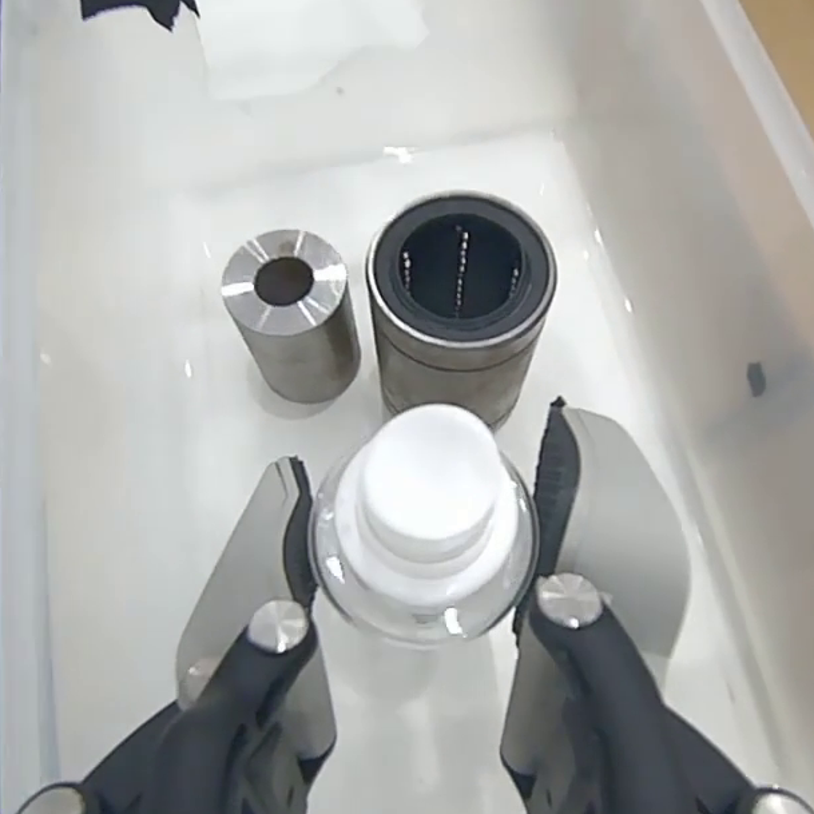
Question: Could you estimate how far the steel sleeve at x=286, y=314 is from the camera in inches? No need to be exact. Tell me briefly.
Answer: Around 8 inches.

Question: Next: overall length of the steel sleeve at x=286, y=314. Use inches. No need to be exact. Tell me briefly.
Answer: 2 inches.

Question: In this image, is the steel sleeve at x=286, y=314 narrower than 3 inches? Reply YES or NO.
Answer: YES

